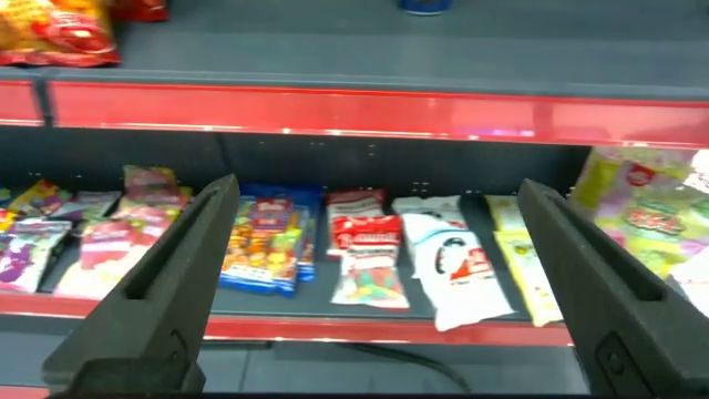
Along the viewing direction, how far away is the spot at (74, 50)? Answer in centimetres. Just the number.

32.0

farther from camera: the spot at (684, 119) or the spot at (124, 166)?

spot at (124, 166)

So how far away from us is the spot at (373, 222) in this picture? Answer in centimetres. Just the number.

65.3

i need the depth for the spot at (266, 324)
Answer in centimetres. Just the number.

57.1

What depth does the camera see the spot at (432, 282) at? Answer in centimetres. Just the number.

58.5

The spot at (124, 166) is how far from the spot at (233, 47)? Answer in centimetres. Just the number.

51.2

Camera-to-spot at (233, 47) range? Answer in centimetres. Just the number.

35.8

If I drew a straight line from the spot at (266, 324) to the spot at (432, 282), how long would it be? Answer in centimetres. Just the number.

26.9

